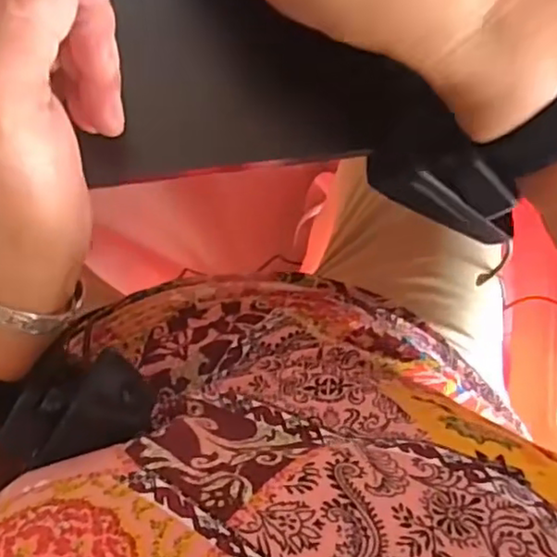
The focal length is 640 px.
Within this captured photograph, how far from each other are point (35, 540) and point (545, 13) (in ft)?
0.759

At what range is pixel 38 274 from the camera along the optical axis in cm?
20.9

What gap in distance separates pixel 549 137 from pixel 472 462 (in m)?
0.121

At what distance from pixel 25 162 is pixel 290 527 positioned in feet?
0.437

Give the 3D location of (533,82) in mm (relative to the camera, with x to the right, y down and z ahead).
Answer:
(86, -65, 227)

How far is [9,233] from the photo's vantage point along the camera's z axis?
19.6cm

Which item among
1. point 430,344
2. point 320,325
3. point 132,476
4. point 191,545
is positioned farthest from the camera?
point 430,344

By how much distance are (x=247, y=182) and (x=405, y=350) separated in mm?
723

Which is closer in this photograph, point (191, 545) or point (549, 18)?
point (191, 545)

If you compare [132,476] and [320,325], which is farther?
[320,325]

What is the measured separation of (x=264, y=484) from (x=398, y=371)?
146 mm

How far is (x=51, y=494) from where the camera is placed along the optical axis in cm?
19.5

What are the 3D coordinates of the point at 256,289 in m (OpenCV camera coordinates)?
(-0.014, 0.008, 0.388)

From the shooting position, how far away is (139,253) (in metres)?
1.024

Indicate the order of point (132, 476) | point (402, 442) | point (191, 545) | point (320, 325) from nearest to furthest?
point (191, 545) < point (132, 476) < point (402, 442) < point (320, 325)

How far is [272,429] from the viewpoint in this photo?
0.247 m

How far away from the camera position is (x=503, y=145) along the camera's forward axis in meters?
0.251

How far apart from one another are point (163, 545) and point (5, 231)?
106 mm

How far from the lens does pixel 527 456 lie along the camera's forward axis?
0.714ft

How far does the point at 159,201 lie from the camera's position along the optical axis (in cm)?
99.2

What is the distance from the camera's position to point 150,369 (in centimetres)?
31.9

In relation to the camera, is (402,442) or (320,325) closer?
(402,442)

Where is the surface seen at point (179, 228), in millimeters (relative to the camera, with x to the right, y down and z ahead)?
(-157, -75, 1013)
